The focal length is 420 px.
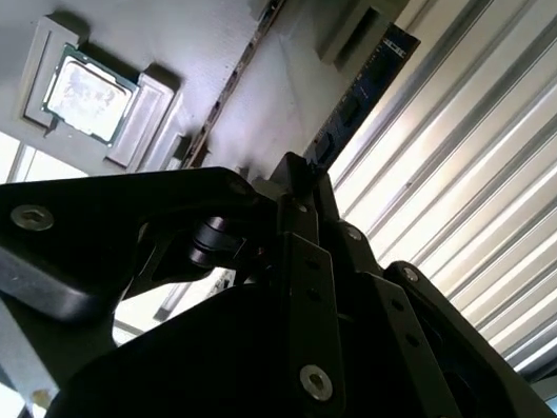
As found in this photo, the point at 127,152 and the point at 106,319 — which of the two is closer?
the point at 106,319

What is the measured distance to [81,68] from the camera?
18.9cm

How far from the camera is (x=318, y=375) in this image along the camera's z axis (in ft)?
0.212

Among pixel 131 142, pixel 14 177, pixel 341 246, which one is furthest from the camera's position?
pixel 14 177

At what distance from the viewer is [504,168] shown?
9.28 inches

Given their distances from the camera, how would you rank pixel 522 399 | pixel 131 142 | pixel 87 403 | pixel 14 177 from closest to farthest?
pixel 87 403 < pixel 522 399 < pixel 131 142 < pixel 14 177

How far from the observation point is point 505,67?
0.206 meters

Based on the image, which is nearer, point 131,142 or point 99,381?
point 99,381

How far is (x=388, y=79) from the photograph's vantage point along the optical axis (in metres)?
0.119

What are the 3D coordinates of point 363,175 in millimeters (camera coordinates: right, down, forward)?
(49, -19, 239)

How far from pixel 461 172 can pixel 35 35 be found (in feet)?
0.749

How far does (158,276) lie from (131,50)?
138mm

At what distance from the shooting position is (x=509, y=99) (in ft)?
0.702

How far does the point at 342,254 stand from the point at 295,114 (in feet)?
0.381

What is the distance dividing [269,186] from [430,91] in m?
0.127

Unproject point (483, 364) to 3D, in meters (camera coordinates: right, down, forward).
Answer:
(0.044, 0.034, 0.090)

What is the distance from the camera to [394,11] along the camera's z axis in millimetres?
183

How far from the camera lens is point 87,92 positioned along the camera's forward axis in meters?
0.195

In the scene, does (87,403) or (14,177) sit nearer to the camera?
(87,403)

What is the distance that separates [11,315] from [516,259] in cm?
28.4

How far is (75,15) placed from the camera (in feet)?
0.612

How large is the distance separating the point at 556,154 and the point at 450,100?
0.242 feet

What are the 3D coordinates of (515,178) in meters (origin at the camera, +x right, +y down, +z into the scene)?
(0.138, -0.018, 0.239)
